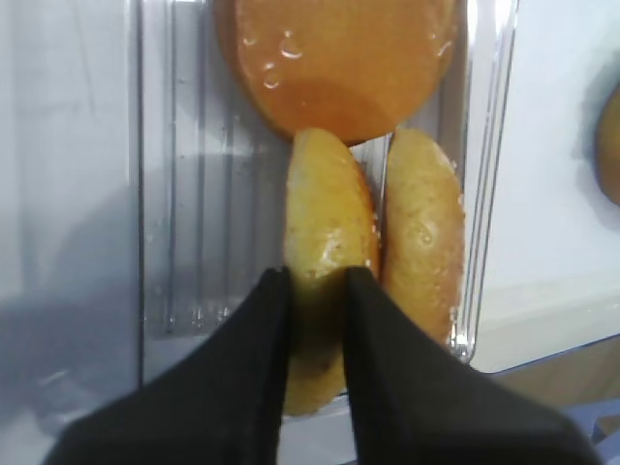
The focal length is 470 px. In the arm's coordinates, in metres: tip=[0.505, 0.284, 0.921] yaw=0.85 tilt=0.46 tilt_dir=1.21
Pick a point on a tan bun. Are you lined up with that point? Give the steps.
Tan bun: pixel (325, 213)
Going straight down, the gripper lands at: (315, 319)
Gap right in the picture ≈ 0.005 m
Gap up in the picture ≈ 0.026 m
Picture right, in the arm's axes = (cos(yaw), sin(yaw)) = (cos(0.85), sin(0.85)) = (0.660, 0.751)
Picture up, in the arm's axes = (-sin(yaw), cos(yaw)) = (-0.751, 0.660)
Move = gap right · picture right + gap up · picture up = 0.005 · (0.660, 0.751) + 0.026 · (-0.751, 0.660) = (-0.016, 0.021) m
Target = tip + move = (0.505, 0.284) + (-0.016, 0.021) = (0.489, 0.305) m
Distance to move = √((-0.016)² + 0.021²) = 0.026 m
Lined up (within 0.02 m)? 0.026 ≥ 0.02, so no
